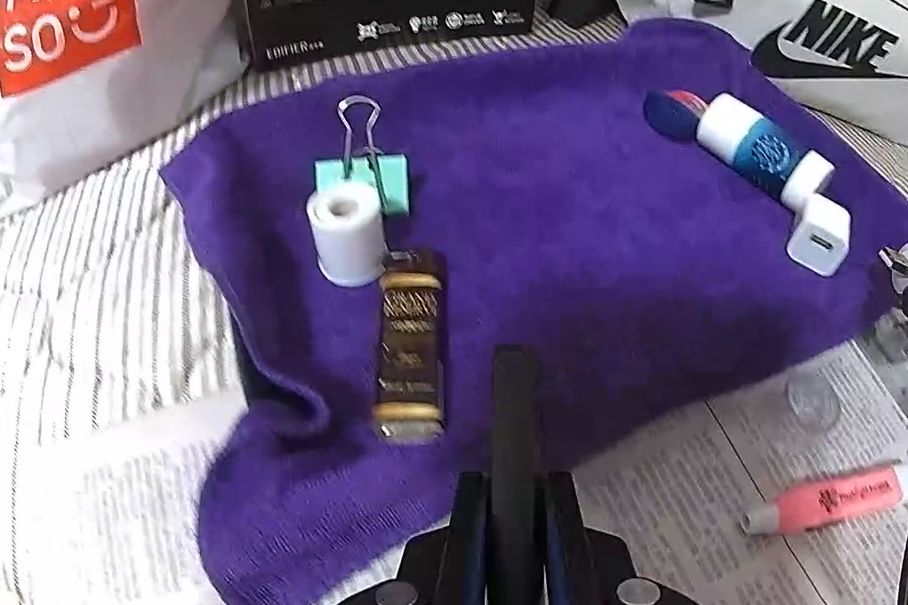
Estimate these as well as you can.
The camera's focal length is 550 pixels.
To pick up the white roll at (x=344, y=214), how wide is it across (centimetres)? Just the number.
2.7
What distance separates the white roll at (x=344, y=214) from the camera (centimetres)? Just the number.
20.5
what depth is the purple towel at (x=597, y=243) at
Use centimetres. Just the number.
23.9
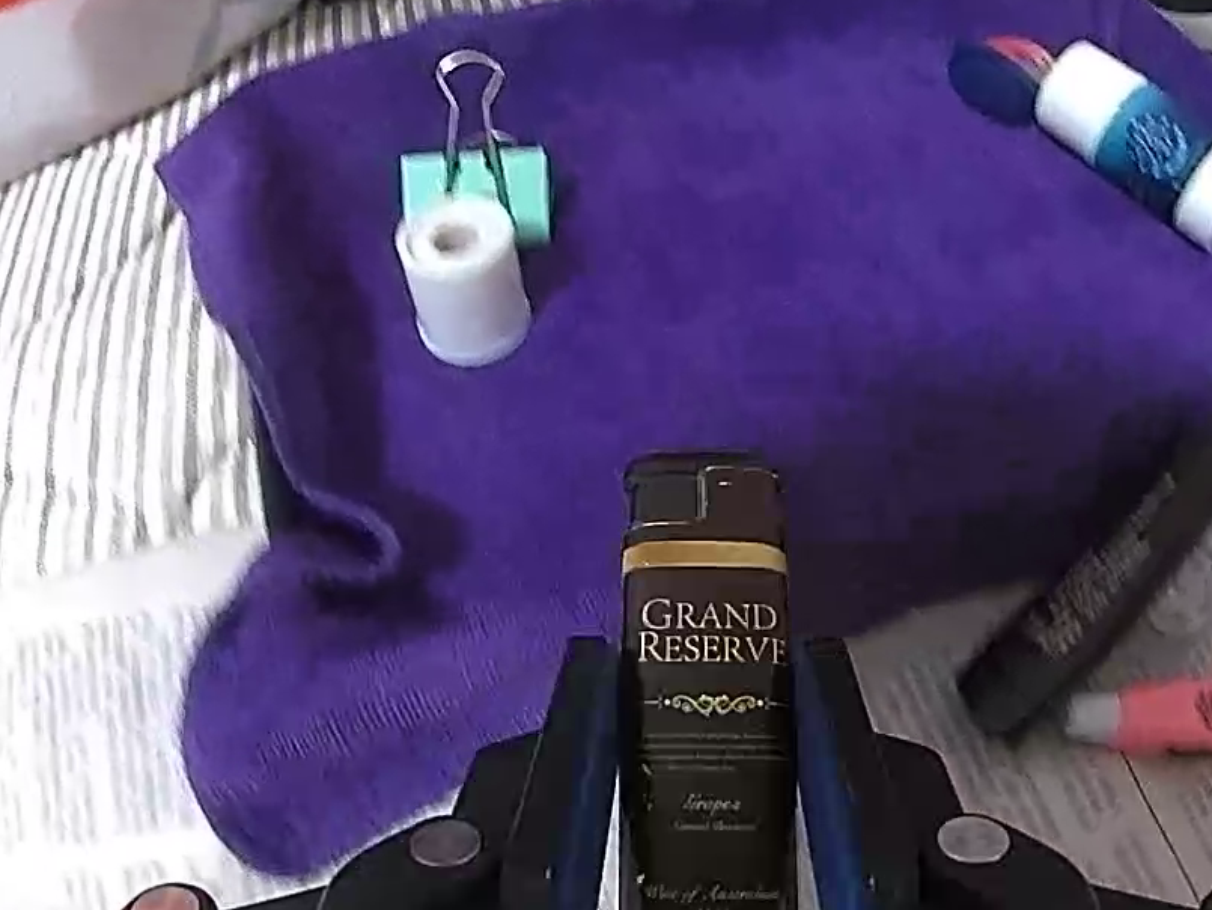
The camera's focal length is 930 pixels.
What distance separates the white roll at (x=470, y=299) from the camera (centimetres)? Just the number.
21.4
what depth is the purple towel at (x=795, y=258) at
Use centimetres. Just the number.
25.5
